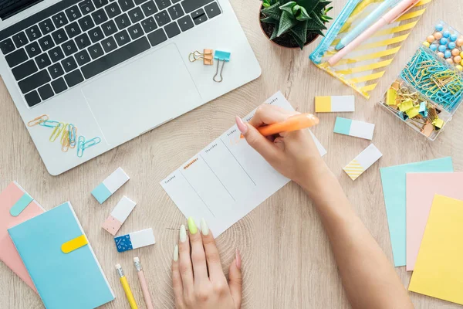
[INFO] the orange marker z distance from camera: 65.7 cm
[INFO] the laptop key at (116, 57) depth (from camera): 72.2 cm
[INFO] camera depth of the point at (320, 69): 74.6 cm
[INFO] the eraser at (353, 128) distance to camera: 74.4 cm
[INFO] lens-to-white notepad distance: 74.5 cm
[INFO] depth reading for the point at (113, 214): 74.7 cm
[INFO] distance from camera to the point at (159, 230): 75.1 cm
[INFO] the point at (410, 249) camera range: 74.0 cm
